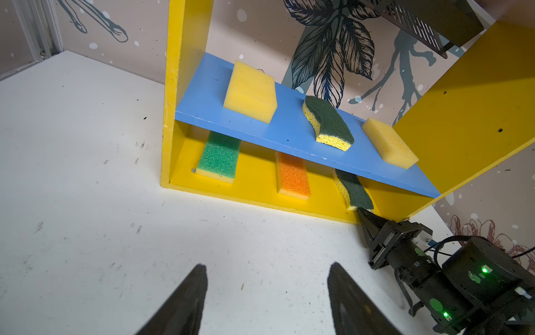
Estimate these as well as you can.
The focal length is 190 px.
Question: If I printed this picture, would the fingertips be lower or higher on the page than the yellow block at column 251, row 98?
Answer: In the picture, the fingertips appear lower than the yellow block at column 251, row 98.

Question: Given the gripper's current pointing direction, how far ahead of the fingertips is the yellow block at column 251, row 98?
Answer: Along the tool axis, the yellow block at column 251, row 98 sits beyond the tool tip by 202 mm.

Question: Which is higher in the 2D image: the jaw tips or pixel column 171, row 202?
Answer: In the 2D image, pixel column 171, row 202 appears higher than the jaw tips.

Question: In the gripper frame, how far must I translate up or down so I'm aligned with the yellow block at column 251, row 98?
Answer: In the gripper frame, the yellow block at column 251, row 98's up/down displacement from the approach line is 47 mm up.

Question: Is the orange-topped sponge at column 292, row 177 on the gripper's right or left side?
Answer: From the hand's current position, the orange-topped sponge at column 292, row 177 is to the right.

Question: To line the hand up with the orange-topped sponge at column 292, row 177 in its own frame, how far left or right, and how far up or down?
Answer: In the gripper's frame, pointing the fingers straight at the orange-topped sponge at column 292, row 177 calls for a shift of 60 mm right and 117 mm down.

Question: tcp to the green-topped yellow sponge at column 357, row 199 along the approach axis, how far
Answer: The forward distance from the fingertips along the gripper's pointing direction to the green-topped yellow sponge at column 357, row 199 is 294 mm.

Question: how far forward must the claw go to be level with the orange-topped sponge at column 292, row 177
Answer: The approach-axis offset between the TCP and the orange-topped sponge at column 292, row 177 is 284 mm.

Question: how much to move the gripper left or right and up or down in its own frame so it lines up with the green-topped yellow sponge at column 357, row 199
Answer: Aligning the claw with the green-topped yellow sponge at column 357, row 199 in the tool frame takes 218 mm right and 180 mm down.

